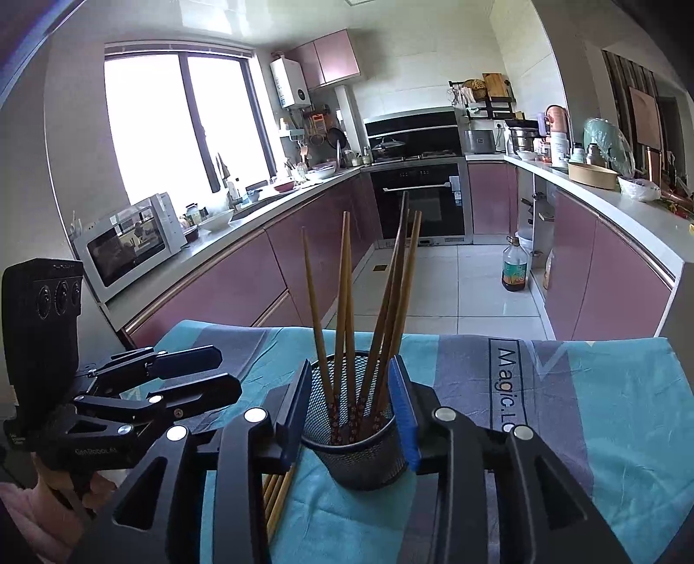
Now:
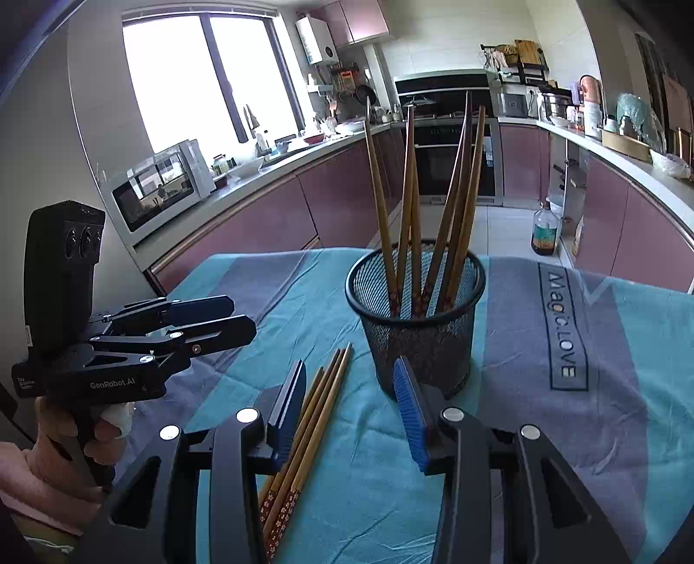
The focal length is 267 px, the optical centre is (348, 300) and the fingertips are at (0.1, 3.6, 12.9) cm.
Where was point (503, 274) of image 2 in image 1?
[452, 356]
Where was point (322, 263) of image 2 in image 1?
[279, 343]
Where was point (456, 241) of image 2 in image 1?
[386, 356]
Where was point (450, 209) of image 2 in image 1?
[382, 323]
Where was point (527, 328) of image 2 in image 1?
[471, 412]
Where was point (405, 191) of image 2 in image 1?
[342, 288]
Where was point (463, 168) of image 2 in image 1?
[395, 276]
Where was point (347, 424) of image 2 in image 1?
[300, 504]
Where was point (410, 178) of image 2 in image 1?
[344, 272]
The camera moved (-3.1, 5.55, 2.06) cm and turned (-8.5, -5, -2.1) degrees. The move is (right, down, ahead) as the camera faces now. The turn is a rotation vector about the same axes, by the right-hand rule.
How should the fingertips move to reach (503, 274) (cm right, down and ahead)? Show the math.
Match in image 1: (452, 356)
Lens distortion: too large to triangulate
Depth by eye: about 26.6 cm
Right of the camera: about 17.6 cm
Down from the camera: about -3.0 cm
From the fingertips = (right, down, depth) - fingertips = (17.6, -3.0, 26.6) - (0.1, 3.6, 12.9) = (17.5, -6.6, 13.7) cm
Between the fingers? no
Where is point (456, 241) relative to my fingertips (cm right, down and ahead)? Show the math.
Match in image 1: (386, 356)
Lens distortion: too large to triangulate
Depth by eye: about 16.6 cm
Right of the camera: about 7.3 cm
Down from the camera: about -4.0 cm
From the fingertips = (right, down, depth) - fingertips = (7.3, -4.0, 16.6) - (0.1, 3.6, 12.9) = (7.2, -7.6, 3.7) cm
Between the fingers? no
